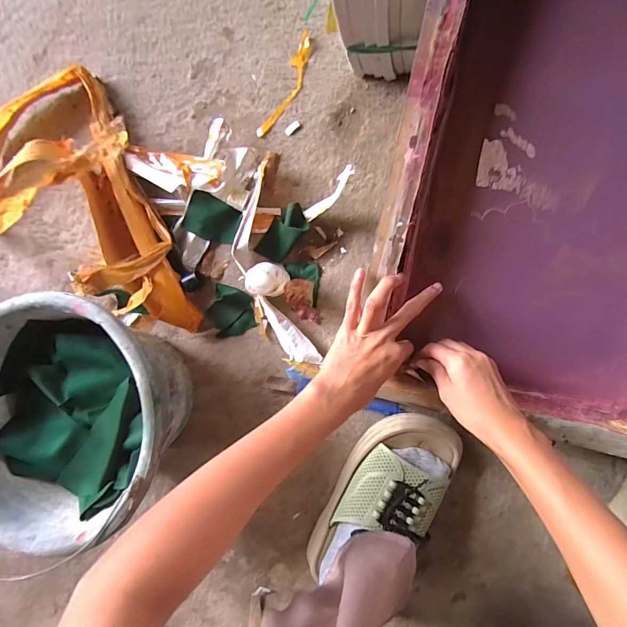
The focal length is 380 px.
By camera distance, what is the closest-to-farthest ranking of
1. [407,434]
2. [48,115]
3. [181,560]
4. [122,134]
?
[181,560] → [407,434] → [122,134] → [48,115]

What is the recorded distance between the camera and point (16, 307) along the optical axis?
1.197 ft

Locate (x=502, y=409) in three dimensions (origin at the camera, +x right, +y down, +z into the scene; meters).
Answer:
(0.165, 0.084, 0.328)

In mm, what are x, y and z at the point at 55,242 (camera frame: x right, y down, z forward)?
(-368, -102, 536)

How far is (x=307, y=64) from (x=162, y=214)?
0.271 metres

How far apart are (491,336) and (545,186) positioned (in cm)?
16.0

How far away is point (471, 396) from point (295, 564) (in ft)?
1.088

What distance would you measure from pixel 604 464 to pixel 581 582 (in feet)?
0.749

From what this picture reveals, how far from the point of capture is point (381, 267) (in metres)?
0.377

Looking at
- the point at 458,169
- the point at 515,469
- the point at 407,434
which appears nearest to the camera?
the point at 515,469

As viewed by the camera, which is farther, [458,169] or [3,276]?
[3,276]

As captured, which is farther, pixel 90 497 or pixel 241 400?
pixel 241 400

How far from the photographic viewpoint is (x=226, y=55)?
0.497m

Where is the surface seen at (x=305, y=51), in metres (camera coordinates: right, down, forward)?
(-0.010, -0.332, 0.475)

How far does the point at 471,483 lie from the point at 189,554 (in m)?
0.342

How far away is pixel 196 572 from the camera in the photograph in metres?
0.260

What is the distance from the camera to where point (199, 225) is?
484mm

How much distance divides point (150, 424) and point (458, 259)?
1.135 feet

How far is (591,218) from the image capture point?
0.360 m

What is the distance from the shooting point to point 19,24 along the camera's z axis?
1.764ft

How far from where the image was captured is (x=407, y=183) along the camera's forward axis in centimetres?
34.5

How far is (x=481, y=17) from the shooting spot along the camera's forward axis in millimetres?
321

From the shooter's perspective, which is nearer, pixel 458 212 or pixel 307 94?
pixel 458 212
